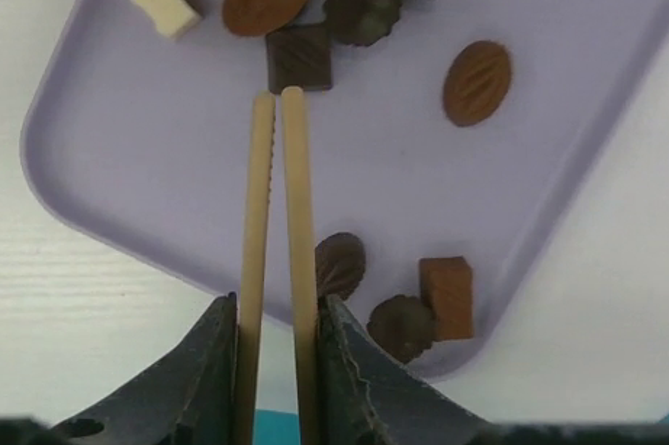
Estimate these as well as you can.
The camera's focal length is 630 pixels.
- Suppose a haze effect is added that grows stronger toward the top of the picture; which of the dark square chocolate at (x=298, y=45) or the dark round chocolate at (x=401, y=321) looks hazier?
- The dark square chocolate.
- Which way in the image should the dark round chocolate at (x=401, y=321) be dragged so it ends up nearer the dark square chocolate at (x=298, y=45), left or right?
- Left.
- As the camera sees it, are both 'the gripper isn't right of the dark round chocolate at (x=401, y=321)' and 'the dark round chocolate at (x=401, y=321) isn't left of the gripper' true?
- Yes.
